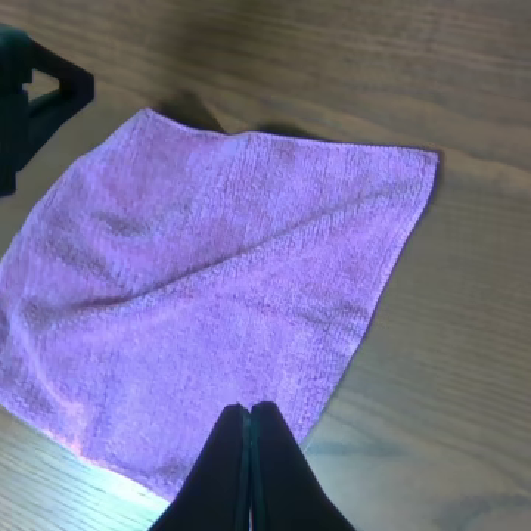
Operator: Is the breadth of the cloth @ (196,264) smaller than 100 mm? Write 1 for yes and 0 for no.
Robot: 0
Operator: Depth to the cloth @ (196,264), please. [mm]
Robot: 355
